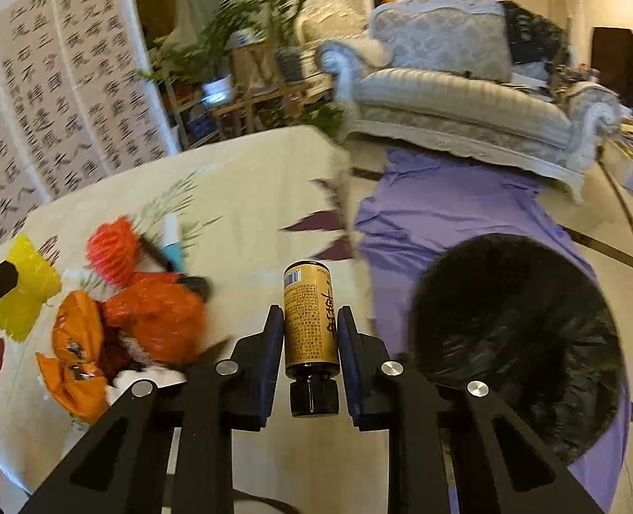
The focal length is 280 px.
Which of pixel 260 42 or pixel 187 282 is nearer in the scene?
pixel 187 282

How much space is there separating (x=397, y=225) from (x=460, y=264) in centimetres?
87.4

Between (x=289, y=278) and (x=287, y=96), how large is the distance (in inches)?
57.57

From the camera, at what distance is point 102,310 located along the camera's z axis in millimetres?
163

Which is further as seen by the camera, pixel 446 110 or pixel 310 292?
pixel 446 110

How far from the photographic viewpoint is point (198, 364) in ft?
0.533

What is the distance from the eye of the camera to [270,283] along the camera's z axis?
0.665ft

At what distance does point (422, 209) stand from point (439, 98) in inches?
26.01

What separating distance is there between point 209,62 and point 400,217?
1.227 meters

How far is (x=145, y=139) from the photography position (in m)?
1.006

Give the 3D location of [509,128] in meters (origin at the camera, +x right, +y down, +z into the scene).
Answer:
(1.023, -0.662, 1.122)

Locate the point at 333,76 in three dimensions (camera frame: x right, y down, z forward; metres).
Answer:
(0.115, -1.153, 1.540)

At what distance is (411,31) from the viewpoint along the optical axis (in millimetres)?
1493

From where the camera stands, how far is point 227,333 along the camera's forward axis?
0.177 meters

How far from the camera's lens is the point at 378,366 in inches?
3.27

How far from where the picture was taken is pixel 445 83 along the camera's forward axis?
1.183 m

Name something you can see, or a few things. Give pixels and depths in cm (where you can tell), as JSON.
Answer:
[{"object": "white-and-teal tube", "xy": [170, 243], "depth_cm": 23.7}, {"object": "small gold-labelled bottle", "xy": [310, 316], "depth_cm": 11.1}, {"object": "orange wrapper", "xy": [76, 353]}, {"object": "black liner", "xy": [516, 339], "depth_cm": 30.2}, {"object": "crumpled orange-red bag", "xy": [154, 316], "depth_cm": 14.3}, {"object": "purple cloth", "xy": [425, 197], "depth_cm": 124.9}]

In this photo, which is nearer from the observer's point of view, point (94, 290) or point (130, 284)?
point (130, 284)
